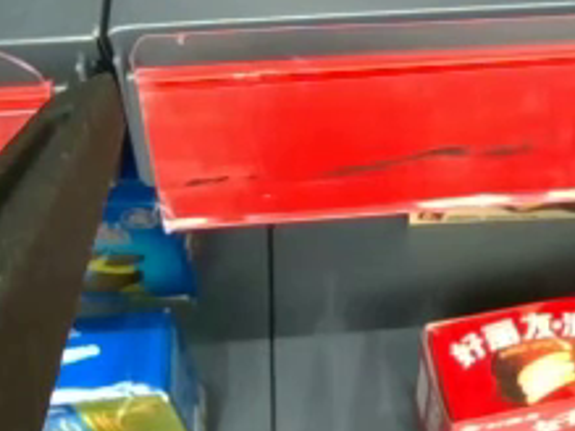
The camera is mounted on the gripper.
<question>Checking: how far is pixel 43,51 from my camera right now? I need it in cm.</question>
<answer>The camera is 19.4 cm from pixel 43,51.</answer>
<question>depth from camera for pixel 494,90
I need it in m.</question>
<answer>Roughly 0.186 m.</answer>
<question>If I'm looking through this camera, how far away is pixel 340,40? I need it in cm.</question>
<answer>Pixel 340,40 sits about 18.7 cm away.</answer>
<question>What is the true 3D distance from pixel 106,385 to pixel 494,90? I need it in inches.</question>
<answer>They're about 12.5 in apart.</answer>
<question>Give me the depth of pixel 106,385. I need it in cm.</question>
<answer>The camera is 45.0 cm from pixel 106,385.</answer>
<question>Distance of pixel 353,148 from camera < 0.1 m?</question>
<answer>No</answer>
